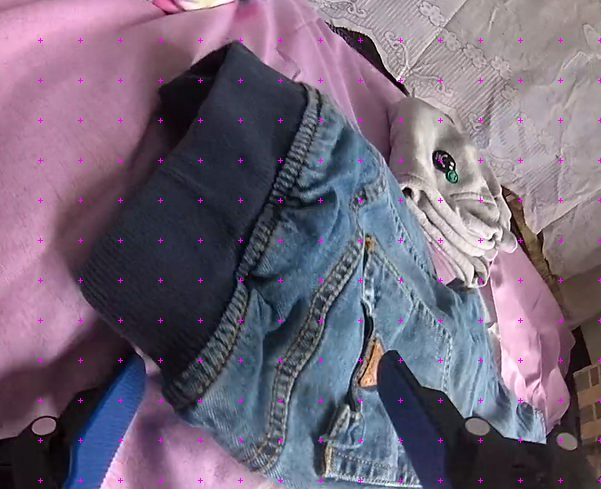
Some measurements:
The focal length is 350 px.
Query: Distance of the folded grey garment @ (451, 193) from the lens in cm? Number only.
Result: 42.4
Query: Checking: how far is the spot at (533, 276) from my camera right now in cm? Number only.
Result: 66.7
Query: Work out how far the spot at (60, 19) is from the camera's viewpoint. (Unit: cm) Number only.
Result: 11.6
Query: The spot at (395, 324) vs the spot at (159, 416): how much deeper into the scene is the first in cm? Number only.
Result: 7.4
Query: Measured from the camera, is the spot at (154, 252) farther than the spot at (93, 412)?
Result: Yes.
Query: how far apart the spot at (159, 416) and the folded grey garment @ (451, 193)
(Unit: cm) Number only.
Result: 42.8
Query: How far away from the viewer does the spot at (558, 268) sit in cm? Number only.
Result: 72.8
